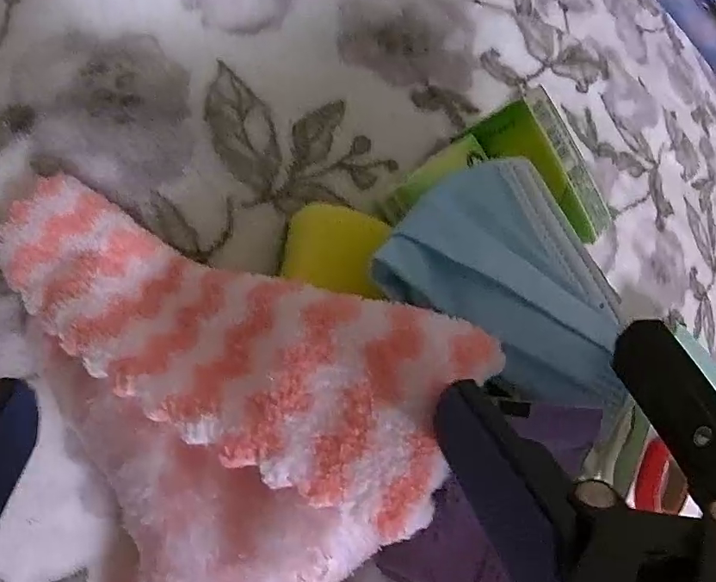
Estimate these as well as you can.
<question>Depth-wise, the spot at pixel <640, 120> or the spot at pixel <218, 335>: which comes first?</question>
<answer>spot at pixel <218, 335></answer>
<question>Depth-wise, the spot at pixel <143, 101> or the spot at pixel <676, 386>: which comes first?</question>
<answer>spot at pixel <676, 386></answer>
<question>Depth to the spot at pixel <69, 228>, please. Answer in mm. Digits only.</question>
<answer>139</answer>
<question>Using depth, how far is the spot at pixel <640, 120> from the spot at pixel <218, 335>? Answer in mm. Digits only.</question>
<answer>303</answer>
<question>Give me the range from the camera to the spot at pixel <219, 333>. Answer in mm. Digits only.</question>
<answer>132</answer>
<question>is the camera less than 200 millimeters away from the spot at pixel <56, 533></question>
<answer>yes</answer>
